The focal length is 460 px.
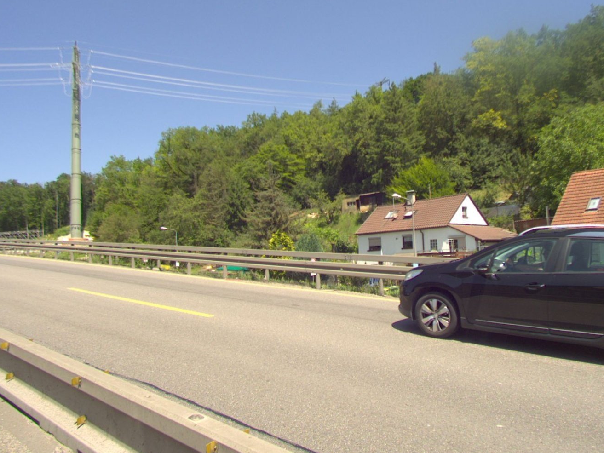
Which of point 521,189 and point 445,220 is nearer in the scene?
point 445,220

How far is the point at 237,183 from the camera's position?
3148 inches

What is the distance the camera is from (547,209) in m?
38.4

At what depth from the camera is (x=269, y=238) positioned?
44.4 m

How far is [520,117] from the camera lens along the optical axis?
62.4 m

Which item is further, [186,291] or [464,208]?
[464,208]

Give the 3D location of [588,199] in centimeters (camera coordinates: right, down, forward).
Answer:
(1974, -180, 3110)

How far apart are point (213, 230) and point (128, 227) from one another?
1729 cm

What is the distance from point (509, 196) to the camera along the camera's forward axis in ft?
182

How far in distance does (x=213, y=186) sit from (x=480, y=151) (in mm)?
42405

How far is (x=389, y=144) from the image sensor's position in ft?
200

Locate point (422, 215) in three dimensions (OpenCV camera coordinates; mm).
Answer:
(11299, -1072, 42799)

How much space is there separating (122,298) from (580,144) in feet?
138

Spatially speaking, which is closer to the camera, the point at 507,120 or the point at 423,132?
the point at 507,120

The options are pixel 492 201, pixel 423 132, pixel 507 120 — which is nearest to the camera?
pixel 492 201

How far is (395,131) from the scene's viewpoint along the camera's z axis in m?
61.4

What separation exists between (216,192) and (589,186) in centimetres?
5756

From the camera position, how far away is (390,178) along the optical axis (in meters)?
63.1

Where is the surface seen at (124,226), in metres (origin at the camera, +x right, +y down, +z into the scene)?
(-30.14, -0.05, 78.97)

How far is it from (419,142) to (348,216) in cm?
1533

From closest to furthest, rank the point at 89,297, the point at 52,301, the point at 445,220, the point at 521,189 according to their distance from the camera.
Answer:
the point at 52,301, the point at 89,297, the point at 445,220, the point at 521,189

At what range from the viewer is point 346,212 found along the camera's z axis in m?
74.1

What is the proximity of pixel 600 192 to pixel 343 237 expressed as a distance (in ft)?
93.1
